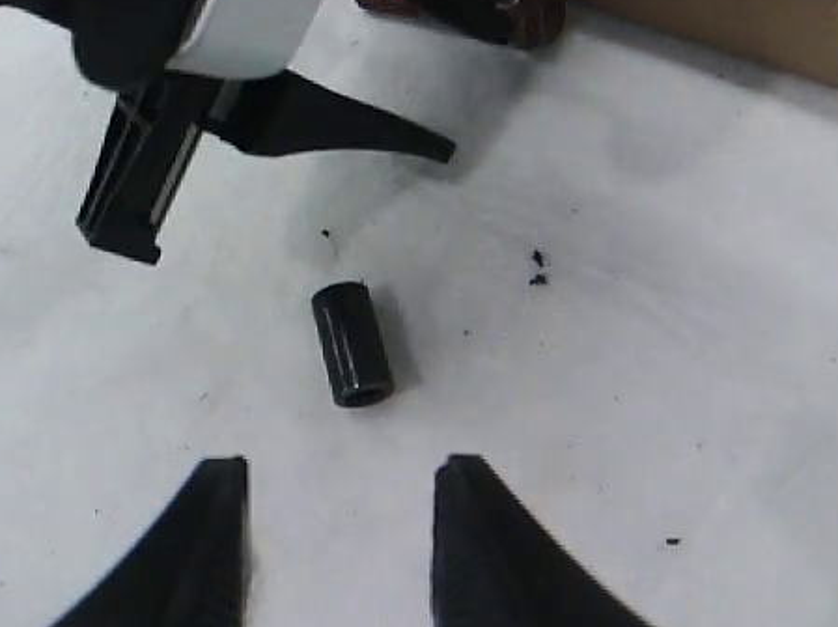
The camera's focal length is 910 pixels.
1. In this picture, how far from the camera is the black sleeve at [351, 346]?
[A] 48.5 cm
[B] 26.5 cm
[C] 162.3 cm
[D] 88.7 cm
B
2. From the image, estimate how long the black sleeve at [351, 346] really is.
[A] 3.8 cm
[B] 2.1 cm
A
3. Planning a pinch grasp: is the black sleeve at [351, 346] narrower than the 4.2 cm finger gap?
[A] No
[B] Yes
B
